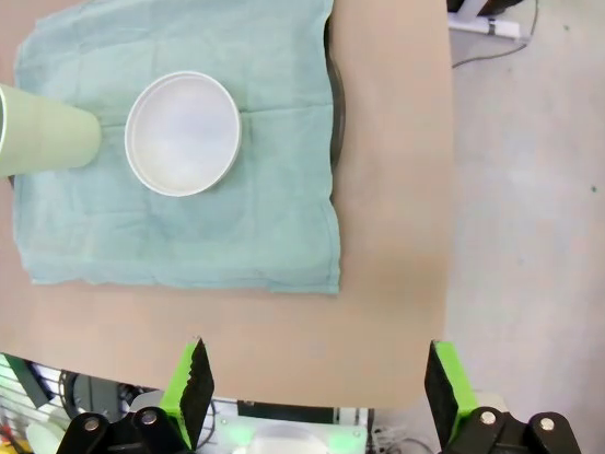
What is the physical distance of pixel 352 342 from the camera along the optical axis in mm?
398

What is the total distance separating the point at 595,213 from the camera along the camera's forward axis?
3.756ft

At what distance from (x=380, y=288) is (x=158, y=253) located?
9.10 inches

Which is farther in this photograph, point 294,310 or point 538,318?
point 538,318

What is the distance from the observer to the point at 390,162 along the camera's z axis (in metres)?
0.374

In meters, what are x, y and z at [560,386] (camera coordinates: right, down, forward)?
(1.000, 0.611, 1.222)

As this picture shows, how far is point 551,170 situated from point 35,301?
1434 millimetres

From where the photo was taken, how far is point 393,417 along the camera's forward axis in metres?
1.265

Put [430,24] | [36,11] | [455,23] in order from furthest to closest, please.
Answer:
1. [455,23]
2. [36,11]
3. [430,24]

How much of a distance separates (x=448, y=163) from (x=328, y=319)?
0.198 m

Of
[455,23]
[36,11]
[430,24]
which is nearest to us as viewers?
[430,24]

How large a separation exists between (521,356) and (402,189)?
1.214m

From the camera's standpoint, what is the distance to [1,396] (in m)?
0.668

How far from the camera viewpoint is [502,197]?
119.4 cm

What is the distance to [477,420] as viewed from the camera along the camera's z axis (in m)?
0.103

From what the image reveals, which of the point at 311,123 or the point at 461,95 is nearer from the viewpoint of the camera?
the point at 311,123

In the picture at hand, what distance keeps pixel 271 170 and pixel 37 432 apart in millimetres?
730

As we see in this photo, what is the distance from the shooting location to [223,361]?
419 millimetres

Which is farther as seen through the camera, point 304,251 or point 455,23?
point 455,23

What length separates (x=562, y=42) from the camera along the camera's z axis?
1.096 m

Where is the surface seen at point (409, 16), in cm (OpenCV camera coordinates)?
(10.6, -21.3, 35.4)

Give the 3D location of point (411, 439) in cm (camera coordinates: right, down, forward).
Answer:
(39.6, 77.0, 126.4)

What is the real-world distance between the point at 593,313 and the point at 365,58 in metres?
1.393
